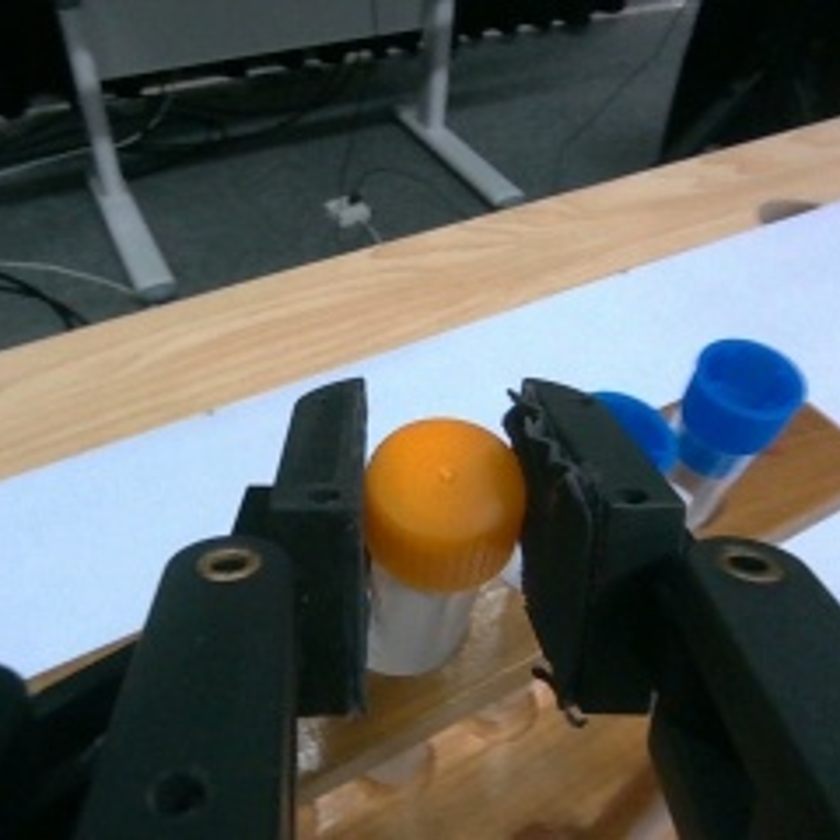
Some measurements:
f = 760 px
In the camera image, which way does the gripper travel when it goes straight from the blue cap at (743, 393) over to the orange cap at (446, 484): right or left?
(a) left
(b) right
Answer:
(a)
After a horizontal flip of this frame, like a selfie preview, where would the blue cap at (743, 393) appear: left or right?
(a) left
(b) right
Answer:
(a)
